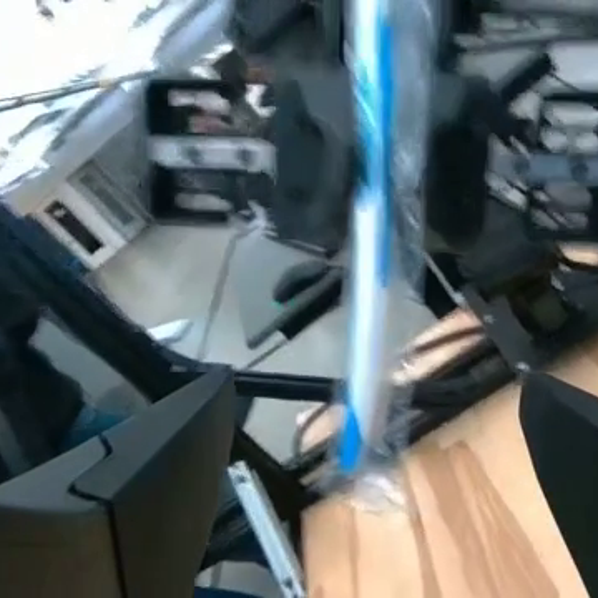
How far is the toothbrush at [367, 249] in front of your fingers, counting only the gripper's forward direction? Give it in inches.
Around 1.2 in to go.
